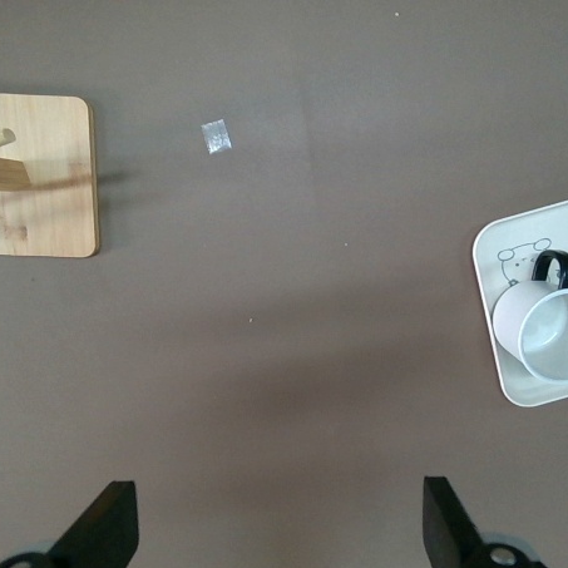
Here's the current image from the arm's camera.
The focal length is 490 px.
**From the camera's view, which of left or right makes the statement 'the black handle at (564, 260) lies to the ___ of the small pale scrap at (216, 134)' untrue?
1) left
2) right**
1

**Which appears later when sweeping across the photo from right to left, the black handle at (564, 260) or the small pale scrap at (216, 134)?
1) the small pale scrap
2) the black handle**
1

